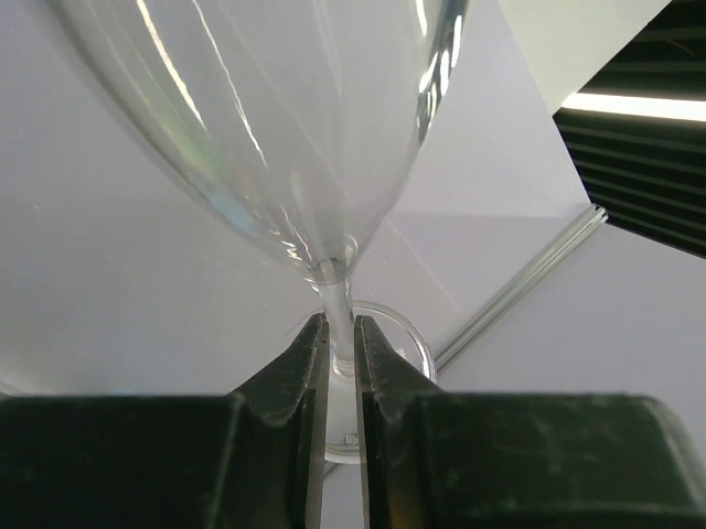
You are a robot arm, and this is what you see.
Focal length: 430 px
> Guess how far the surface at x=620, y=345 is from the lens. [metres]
0.730 metres
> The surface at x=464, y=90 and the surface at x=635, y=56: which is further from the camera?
the surface at x=635, y=56
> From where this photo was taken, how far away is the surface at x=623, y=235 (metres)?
0.868 metres
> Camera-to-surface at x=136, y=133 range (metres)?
0.572 metres
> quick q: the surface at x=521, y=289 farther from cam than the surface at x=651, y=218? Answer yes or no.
no
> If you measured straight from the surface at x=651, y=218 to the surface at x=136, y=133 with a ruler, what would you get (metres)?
2.937 metres
